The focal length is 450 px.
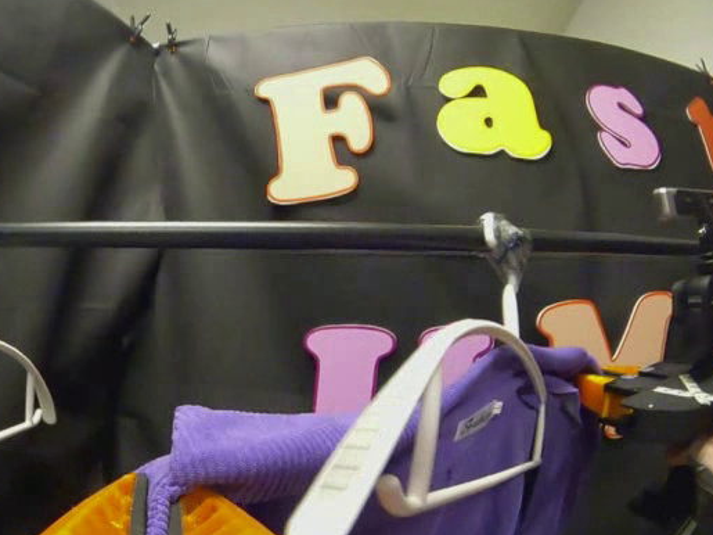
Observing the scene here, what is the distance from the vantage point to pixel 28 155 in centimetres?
46.8

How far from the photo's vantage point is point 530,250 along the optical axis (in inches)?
11.72

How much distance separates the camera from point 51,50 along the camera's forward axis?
51.5cm

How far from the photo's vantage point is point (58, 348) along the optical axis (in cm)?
49.5

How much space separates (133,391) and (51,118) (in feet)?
1.836

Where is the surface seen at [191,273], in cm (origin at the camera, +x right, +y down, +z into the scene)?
(-28.9, 1.3, 74.3)

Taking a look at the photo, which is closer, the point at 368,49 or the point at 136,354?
the point at 136,354

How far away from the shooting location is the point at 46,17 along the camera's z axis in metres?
0.495

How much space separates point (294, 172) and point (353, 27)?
0.445 metres

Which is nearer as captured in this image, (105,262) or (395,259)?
(105,262)

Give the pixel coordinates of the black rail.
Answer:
(240, 239)

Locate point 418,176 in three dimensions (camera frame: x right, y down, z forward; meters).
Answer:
(0.121, -0.177, 0.786)

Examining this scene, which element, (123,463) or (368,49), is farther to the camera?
(368,49)

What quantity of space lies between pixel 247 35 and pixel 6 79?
612 mm

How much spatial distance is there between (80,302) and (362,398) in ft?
1.562

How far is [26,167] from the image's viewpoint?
46.6 centimetres

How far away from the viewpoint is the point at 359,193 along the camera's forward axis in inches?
30.84

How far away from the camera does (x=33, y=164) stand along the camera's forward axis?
1.574 feet

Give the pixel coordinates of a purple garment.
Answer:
[489,513]
